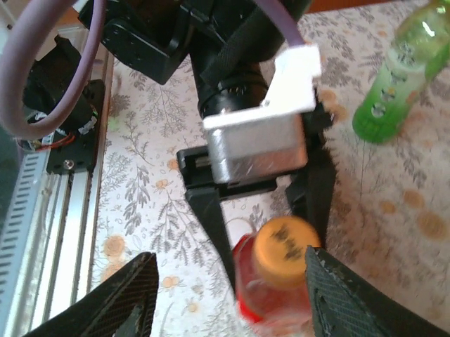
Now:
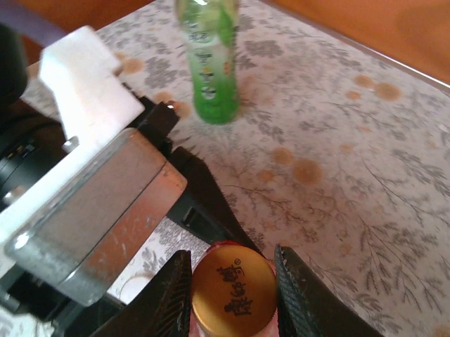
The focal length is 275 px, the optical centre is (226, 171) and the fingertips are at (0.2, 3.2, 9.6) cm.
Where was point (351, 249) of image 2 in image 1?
[442, 317]
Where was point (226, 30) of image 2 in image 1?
[435, 64]
